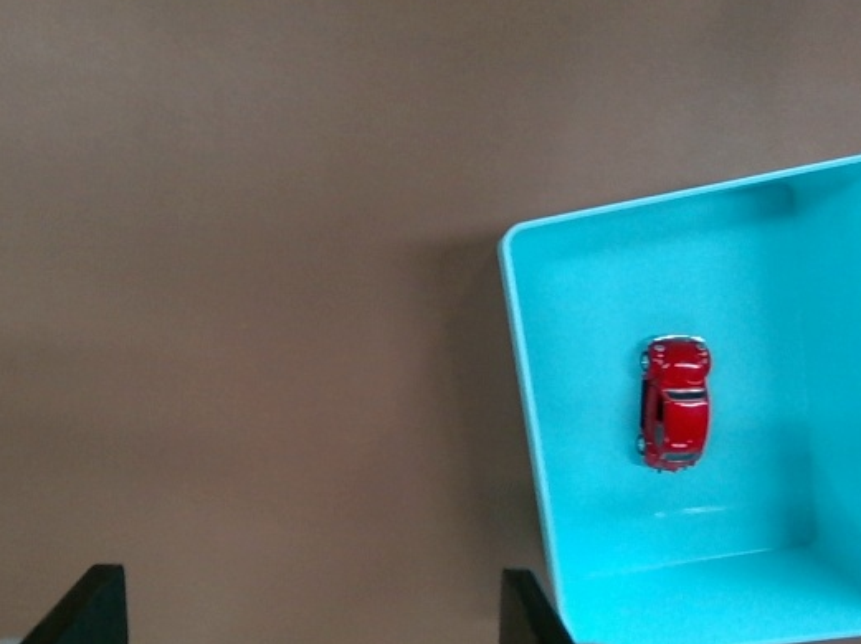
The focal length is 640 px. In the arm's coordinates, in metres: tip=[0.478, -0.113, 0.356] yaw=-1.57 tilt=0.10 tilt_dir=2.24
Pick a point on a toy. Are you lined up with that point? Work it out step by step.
Toy: pixel (675, 402)
Going straight down, the gripper lands at: (377, 346)
Gap right in the picture: about 0.222 m
Gap up in the picture: about -0.036 m
Picture right, in the arm's axes = (cos(yaw), sin(yaw)) = (cos(-1.57), sin(-1.57)) = (0.001, -1.000)
Picture up, in the arm's axes = (-sin(yaw), cos(yaw)) = (1.000, 0.001)
Move = gap right * picture right + gap up * picture up = 0.222 * (0.001, -1.000) + (-0.036) * (1.000, 0.001) = (-0.036, -0.222) m
Target = tip + move = (0.478, -0.113) + (-0.036, -0.222) = (0.442, -0.335) m
Length of the move = sqrt((-0.036)^2 + (-0.222)^2) = 0.225 m
Lined up (within 0.02 m)? 0.225 >= 0.02, so no
